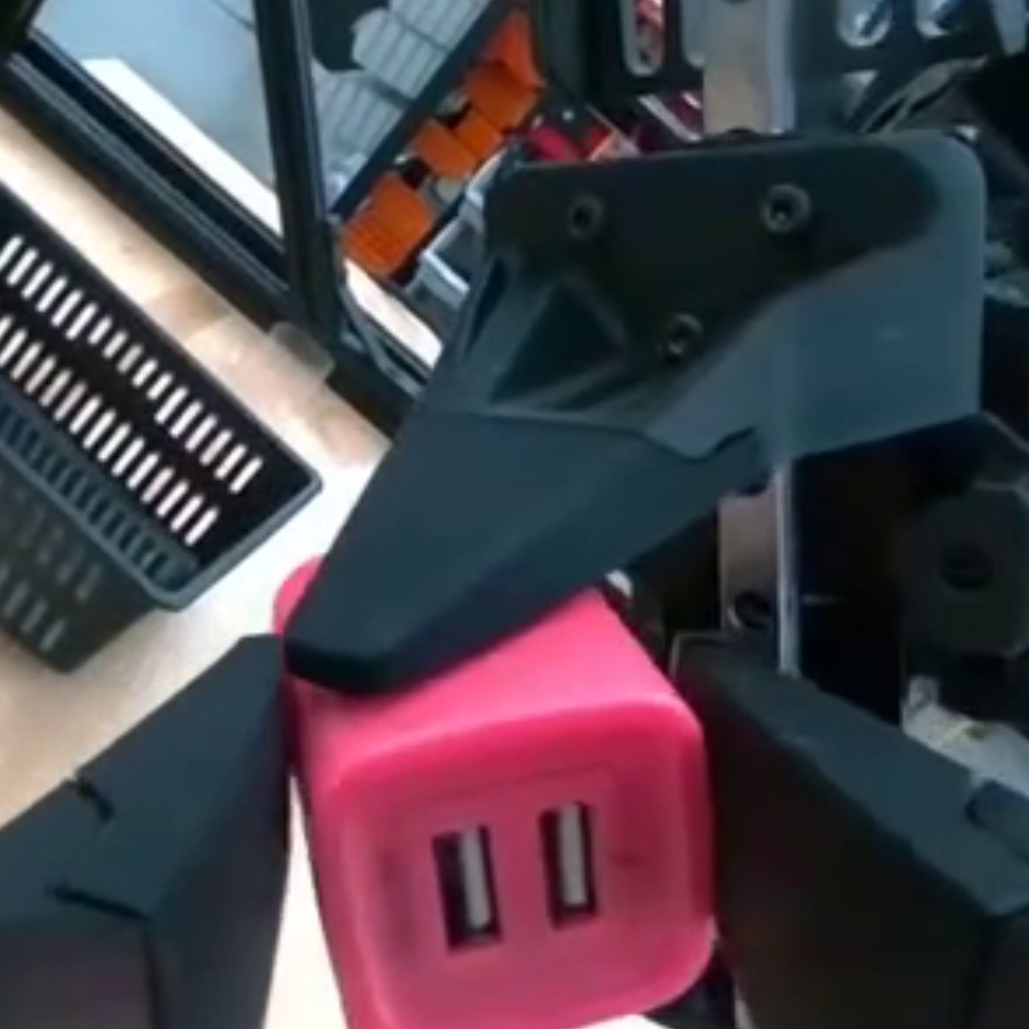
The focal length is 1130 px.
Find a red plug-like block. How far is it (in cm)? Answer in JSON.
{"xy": [502, 782], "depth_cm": 8.7}
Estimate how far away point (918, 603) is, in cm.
14.7
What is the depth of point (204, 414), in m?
0.373
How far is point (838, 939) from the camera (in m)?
0.073
